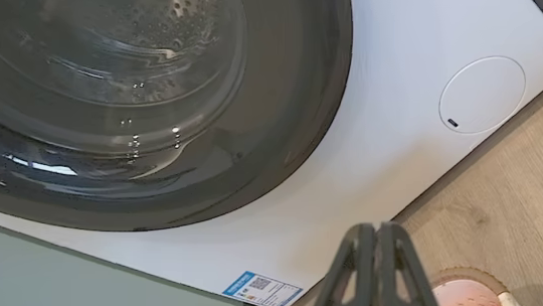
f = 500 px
What distance separates point <282, 56> from the camera in centimetres? Leave out the unit.

51.2

What distance separates point <61, 217> from the camera in centimetres? Leave out the unit.

62.7

What distance separates point <384, 66> from the camera in centimetres? Leave out the unit.

54.8

What distance separates point <208, 288> from the camera in centimetres? Leave out the unit.

79.2

What distance separates point <167, 246> from the camera in centimetres? Leave out the unit.

71.7

